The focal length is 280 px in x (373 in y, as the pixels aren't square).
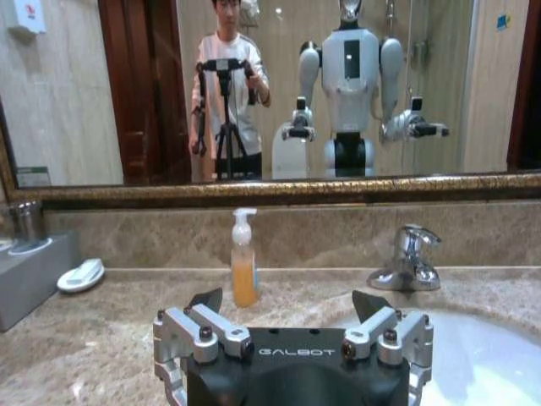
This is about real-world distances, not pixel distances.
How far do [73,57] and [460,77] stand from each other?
2422 millimetres

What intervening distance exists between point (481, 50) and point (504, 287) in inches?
69.87

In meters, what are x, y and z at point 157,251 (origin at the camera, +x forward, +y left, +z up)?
(0.744, 0.314, -0.094)

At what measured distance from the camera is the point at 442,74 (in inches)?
90.91

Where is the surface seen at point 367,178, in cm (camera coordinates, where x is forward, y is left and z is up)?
(65.8, -22.3, 4.8)

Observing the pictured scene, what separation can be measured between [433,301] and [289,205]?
35.6cm

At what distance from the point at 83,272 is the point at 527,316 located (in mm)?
988

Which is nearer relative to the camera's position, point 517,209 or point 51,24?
point 517,209

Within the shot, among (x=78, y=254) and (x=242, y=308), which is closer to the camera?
(x=242, y=308)

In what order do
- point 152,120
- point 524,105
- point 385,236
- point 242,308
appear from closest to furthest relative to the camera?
point 242,308, point 385,236, point 524,105, point 152,120

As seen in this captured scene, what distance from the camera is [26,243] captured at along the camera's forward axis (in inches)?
26.35

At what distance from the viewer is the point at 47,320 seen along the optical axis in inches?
23.27

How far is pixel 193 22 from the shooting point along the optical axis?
1.990 metres

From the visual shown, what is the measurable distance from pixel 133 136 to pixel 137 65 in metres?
0.381

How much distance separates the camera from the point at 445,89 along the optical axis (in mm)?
2265

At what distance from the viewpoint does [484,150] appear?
1.894 metres

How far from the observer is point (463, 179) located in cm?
62.1

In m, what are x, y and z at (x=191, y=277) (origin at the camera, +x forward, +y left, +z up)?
(0.707, 0.211, -0.139)

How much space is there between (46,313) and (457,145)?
248.4cm

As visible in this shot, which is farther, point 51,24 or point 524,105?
point 524,105

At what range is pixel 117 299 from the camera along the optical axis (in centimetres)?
64.7

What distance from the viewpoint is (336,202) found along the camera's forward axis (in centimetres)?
68.1

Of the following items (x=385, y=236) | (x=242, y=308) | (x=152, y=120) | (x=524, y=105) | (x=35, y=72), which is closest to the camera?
(x=242, y=308)
